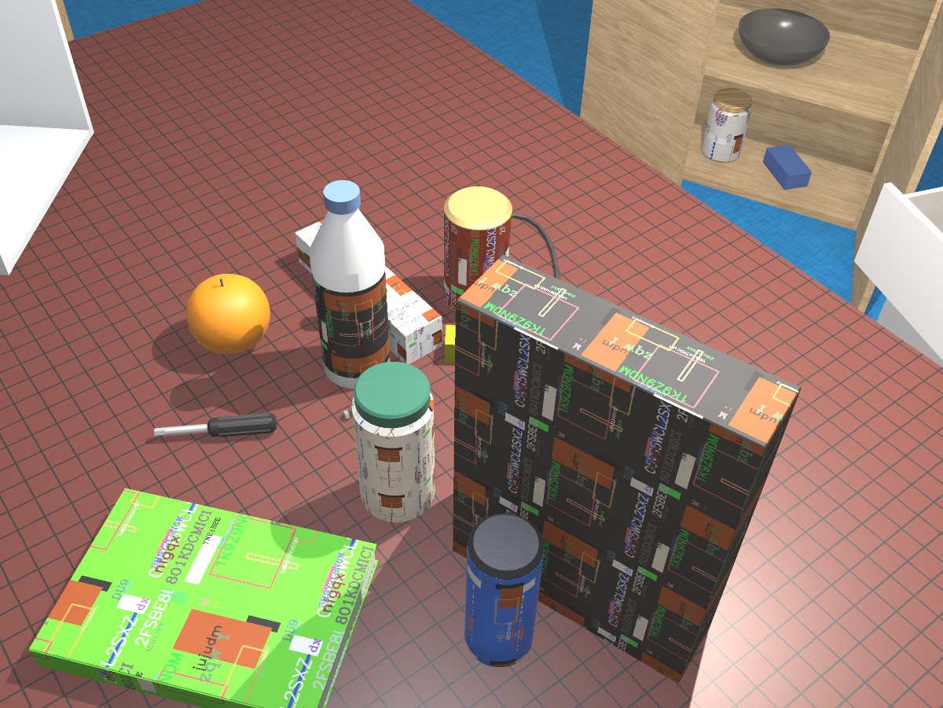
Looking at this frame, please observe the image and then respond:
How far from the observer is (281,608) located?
77.0 cm

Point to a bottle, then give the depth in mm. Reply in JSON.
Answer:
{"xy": [349, 288], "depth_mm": 869}

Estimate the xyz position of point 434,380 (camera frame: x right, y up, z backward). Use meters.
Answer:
(-0.036, -0.025, -0.971)

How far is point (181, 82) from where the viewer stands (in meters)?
1.334

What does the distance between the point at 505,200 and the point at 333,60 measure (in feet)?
1.739

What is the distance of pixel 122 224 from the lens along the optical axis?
44.32 inches

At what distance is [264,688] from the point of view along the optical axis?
2.379 ft

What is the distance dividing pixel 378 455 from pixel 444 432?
0.148 m

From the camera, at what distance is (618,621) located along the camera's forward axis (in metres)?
0.755

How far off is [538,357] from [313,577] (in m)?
0.294

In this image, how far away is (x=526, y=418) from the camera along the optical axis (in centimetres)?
66.5

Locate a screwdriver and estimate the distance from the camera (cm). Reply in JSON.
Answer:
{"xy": [227, 425], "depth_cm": 90.5}

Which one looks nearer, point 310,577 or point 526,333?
point 526,333

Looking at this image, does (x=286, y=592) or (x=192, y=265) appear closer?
(x=286, y=592)

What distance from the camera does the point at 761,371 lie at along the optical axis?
0.595m

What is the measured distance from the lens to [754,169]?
2.234m

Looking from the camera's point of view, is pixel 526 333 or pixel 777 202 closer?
pixel 526 333

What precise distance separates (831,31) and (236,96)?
136.4 centimetres

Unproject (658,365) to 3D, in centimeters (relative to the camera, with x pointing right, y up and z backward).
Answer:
(11.1, -0.7, -59.7)
